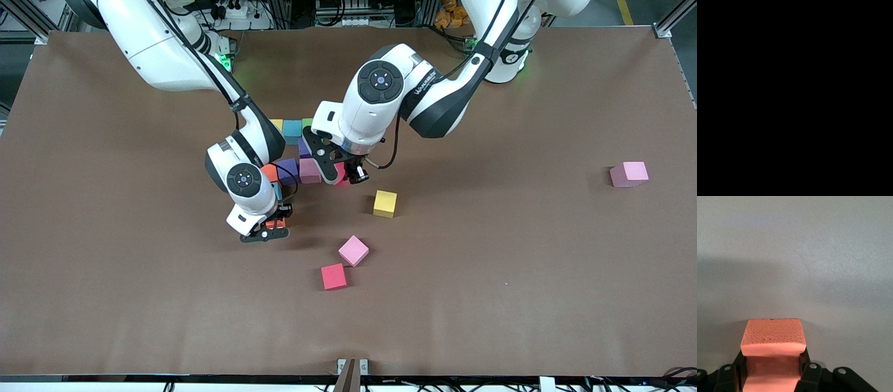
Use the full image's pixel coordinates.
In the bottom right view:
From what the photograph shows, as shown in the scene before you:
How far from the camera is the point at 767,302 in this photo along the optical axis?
18.1 cm

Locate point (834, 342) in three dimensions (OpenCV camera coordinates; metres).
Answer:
(0.049, 0.062, 0.202)

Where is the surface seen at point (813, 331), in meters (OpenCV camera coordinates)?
(0.022, 0.045, 0.195)

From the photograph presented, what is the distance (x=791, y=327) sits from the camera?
0.16 meters

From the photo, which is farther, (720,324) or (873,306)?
(873,306)

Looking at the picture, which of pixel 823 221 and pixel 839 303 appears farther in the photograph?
pixel 839 303

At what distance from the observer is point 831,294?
190mm

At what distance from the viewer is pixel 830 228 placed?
0.17 meters

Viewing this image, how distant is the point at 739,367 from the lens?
0.12 m

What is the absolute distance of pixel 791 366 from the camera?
0.13 m

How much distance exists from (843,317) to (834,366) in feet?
0.22

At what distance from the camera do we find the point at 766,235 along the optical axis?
0.17 metres

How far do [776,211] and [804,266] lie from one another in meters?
0.07

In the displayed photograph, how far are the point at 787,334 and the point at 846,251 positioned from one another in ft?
0.37

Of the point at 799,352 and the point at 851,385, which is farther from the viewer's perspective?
the point at 799,352

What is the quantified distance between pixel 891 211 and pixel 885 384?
0.728 ft

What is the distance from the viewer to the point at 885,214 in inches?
7.11
